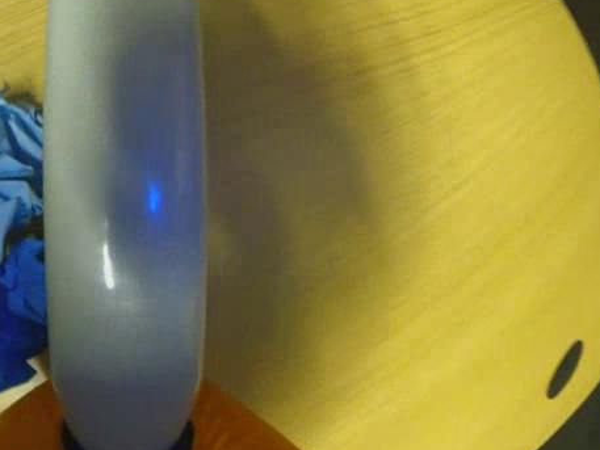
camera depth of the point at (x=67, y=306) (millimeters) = 77
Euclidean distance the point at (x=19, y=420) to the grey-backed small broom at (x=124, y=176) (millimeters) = 77
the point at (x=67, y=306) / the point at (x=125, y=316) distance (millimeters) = 13
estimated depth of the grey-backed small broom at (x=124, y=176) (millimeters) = 75
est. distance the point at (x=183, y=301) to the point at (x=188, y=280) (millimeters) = 5
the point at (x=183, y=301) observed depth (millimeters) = 84
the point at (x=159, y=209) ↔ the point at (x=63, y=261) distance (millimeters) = 23
